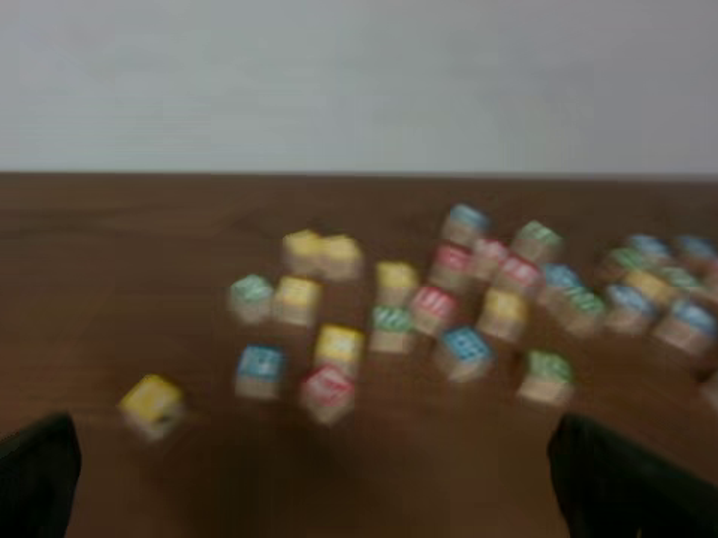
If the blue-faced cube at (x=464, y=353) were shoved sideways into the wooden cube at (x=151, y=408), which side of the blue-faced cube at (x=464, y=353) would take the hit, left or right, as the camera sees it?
left
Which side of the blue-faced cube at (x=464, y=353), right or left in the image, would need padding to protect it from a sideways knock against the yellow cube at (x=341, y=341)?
left
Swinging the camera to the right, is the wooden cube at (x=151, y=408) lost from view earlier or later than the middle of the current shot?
earlier
